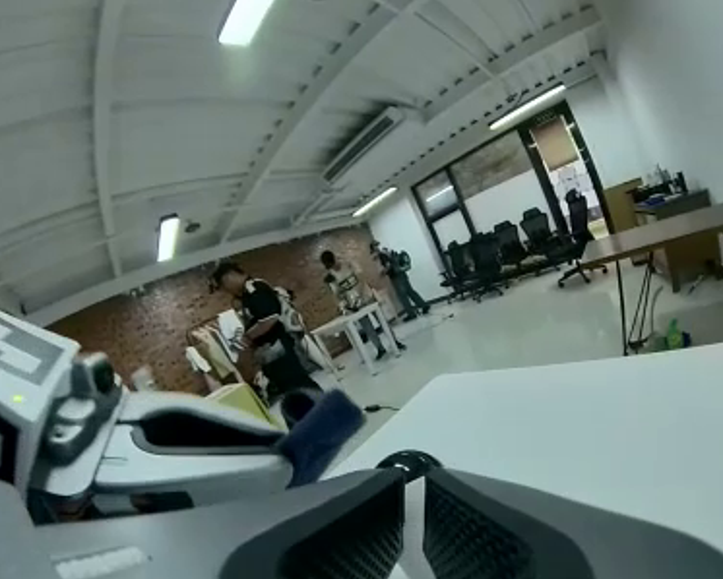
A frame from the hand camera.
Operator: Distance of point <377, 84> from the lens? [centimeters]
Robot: Approx. 276.1 centimeters.
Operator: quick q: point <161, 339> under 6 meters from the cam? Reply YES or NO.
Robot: YES.
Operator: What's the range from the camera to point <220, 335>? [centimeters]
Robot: Approx. 386.6 centimeters.
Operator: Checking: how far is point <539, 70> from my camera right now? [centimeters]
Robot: Approx. 310.7 centimeters.
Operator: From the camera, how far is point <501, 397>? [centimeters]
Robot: Approx. 38.1 centimeters.
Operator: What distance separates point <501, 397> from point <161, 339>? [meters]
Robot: Approx. 4.612 meters.
